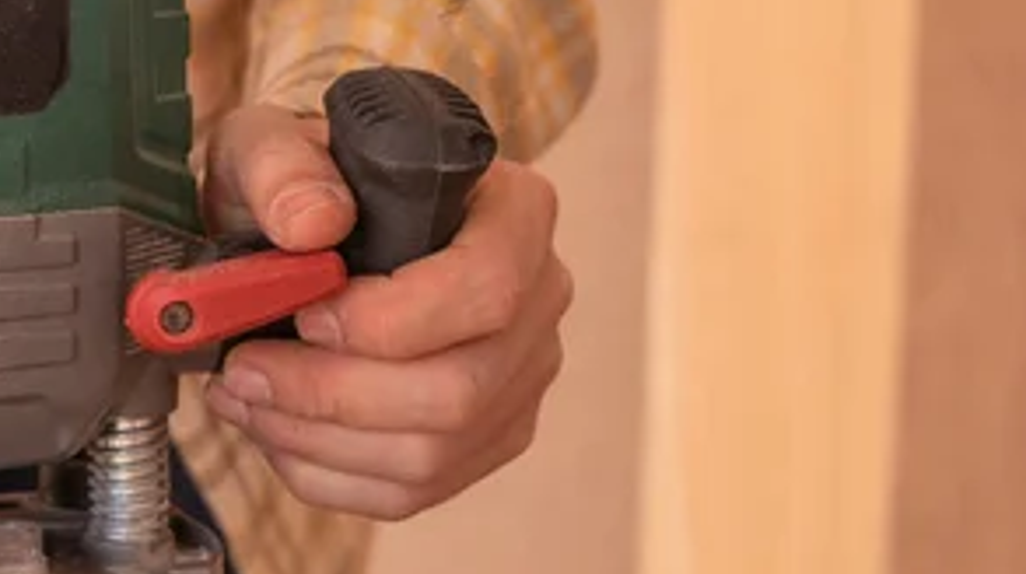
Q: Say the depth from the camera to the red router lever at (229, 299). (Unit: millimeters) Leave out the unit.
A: 1144
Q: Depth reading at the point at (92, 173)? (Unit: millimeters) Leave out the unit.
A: 1131
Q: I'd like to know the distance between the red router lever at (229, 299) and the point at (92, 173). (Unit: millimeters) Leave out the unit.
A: 48
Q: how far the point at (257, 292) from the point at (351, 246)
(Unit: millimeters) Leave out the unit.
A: 41
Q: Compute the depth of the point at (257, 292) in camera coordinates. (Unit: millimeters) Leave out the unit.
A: 1152
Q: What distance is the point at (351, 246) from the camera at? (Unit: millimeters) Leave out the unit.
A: 1182
